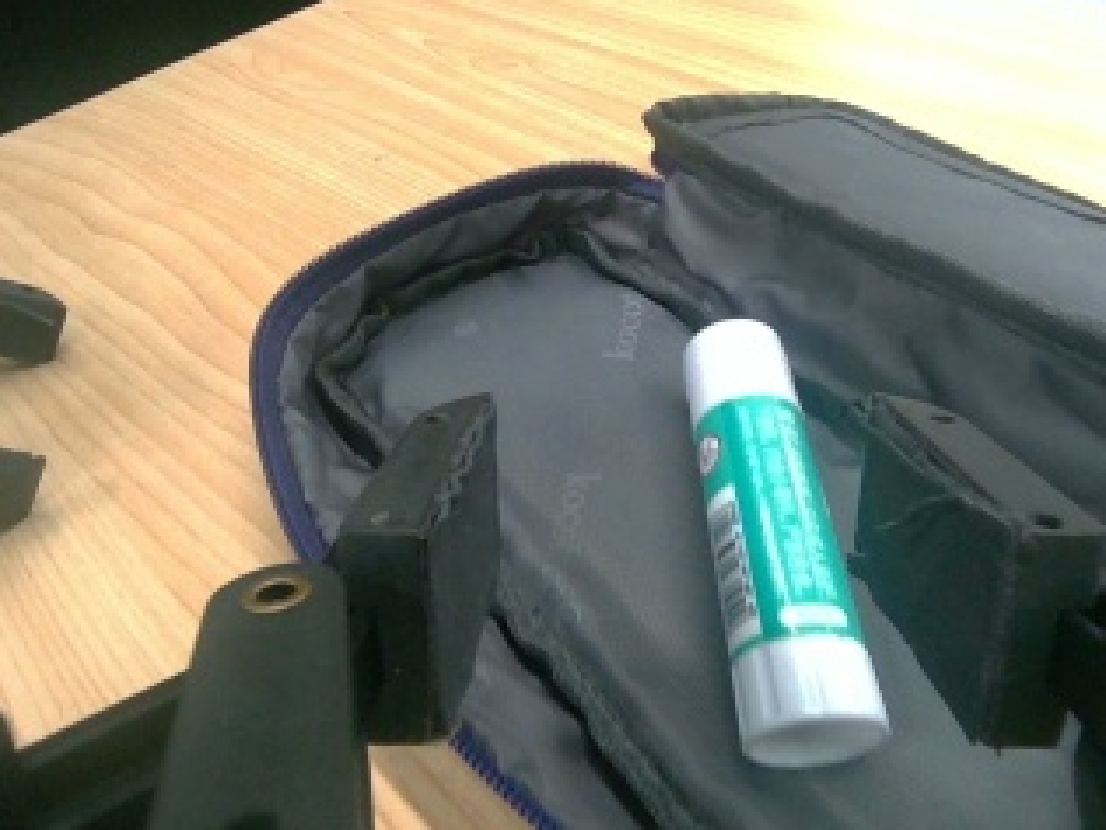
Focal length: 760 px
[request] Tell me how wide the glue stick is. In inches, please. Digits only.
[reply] 1.0
